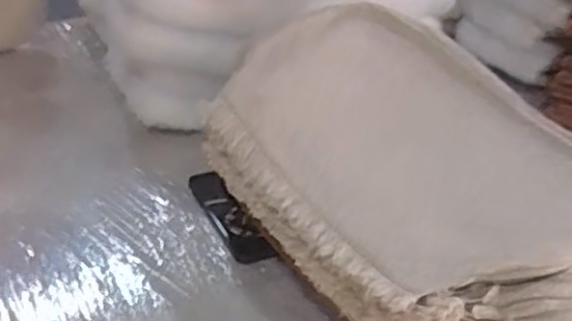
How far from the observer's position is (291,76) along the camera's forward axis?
778 millimetres

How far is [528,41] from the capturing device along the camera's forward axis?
1.152m

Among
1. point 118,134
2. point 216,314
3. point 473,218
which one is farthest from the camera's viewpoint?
point 118,134

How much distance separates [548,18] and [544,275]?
2.244 feet

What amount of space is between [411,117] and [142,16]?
386mm

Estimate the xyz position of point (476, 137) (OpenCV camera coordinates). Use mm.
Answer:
(196, -23, 739)

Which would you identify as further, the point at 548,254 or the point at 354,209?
the point at 354,209

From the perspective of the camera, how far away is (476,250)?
582 millimetres

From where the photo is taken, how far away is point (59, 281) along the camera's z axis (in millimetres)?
721

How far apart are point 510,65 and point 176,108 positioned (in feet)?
1.921

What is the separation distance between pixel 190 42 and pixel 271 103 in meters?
0.242

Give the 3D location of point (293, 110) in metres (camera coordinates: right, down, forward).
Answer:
(0.007, -0.052, 0.735)

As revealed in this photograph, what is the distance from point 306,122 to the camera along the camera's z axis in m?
0.730

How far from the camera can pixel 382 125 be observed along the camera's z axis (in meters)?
0.745

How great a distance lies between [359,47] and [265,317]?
1.097ft

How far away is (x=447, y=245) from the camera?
23.36 inches

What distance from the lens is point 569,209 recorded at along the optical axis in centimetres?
62.7

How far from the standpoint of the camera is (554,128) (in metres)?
0.752

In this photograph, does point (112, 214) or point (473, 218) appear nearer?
point (473, 218)

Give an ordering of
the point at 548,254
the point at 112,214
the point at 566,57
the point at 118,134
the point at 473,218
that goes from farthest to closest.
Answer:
the point at 566,57 → the point at 118,134 → the point at 112,214 → the point at 473,218 → the point at 548,254

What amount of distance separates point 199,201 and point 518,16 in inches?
25.51

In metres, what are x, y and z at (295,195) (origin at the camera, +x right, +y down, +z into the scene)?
(0.009, 0.033, 0.660)
